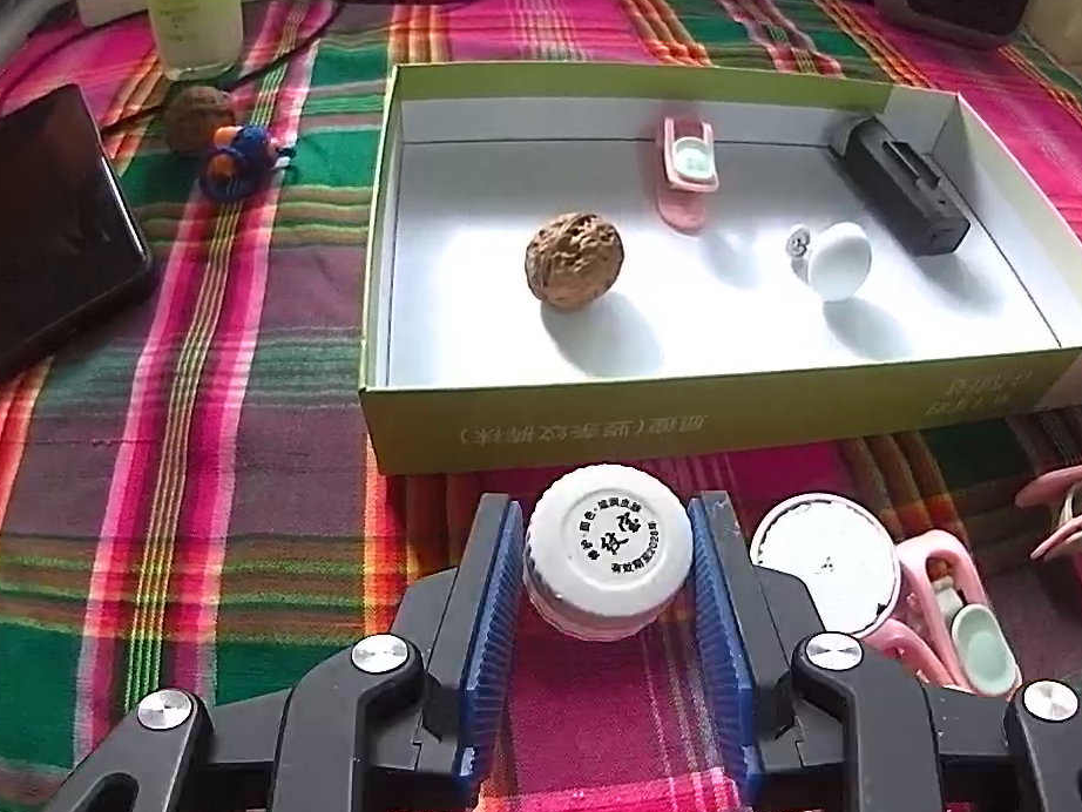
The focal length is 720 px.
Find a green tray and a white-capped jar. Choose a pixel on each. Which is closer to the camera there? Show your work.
Green tray: pixel (721, 432), depth ≈ 18.0 cm
White-capped jar: pixel (609, 563), depth ≈ 10.9 cm
Comparison: 10.9 < 18.0
Closer to the camera: white-capped jar
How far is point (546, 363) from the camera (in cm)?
20.4
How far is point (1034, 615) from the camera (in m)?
0.16
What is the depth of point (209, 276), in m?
0.21
